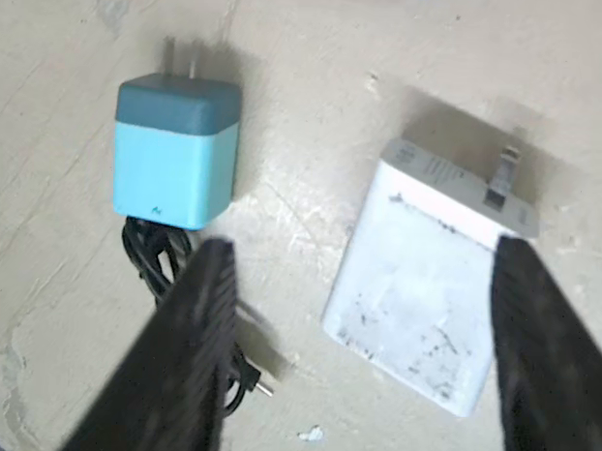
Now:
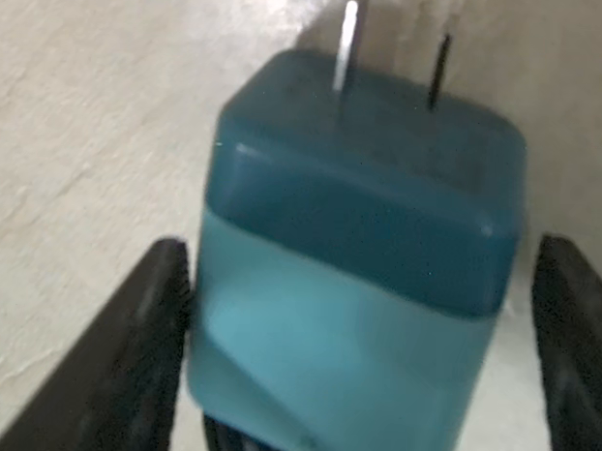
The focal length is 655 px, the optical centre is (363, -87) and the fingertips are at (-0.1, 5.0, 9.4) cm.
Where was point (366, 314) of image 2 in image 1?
[165, 143]
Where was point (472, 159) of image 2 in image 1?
[203, 89]
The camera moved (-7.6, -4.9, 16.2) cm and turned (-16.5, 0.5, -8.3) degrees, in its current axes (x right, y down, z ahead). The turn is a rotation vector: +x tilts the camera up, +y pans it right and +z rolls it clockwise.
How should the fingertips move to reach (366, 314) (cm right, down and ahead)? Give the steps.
Same point in image 1: (165, 143)
Lens distortion: small
Corrected for the turn = (165, 143) rotated by (16.5, -0.5, 8.3) degrees = (152, -83)
Disparity in y = -83 - 314 = -397 px
Pixels from centre = -83 - (-87) = 4 px
Depth = (focal length * move down - pixels from centre * move ahead) / disparity = (655 * (-4.9) - 4 * 16.2) / (-397) = (-3209.5 - 64.8) / (-397) = -3274.3 / (-397) = 8.2 cm
Right of the camera: about 0.0 cm
Down from the camera: about 4.7 cm
From the fingertips = (right, down, depth) - fingertips = (0.0, 4.7, 8.2) - (-0.1, 5.0, 9.4) = (0.1, -0.3, -1.2) cm
Between the fingers? yes
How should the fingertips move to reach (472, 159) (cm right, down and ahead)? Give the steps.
Same point in image 1: (203, 89)
Lens distortion: small
Corrected for the turn = (203, 89) rotated by (16.5, -0.5, 8.3) degrees = (192, -127)
Disparity in y = -127 - 159 = -286 px
Pixels from centre = -127 - (-87) = -40 px
Depth = (focal length * move down - pixels from centre * move ahead) / disparity = (655 * (-4.9) - (-40) * 16.2) / (-286) = (-3209.5 - (-648)) / (-286) = -2561.5 / (-286) = 9.0 cm
Right of the camera: about 1.5 cm
Down from the camera: about 3.1 cm
From the fingertips = (right, down, depth) - fingertips = (1.5, 3.1, 9.0) - (-0.1, 5.0, 9.4) = (1.6, -1.9, -0.4) cm
Between the fingers? no
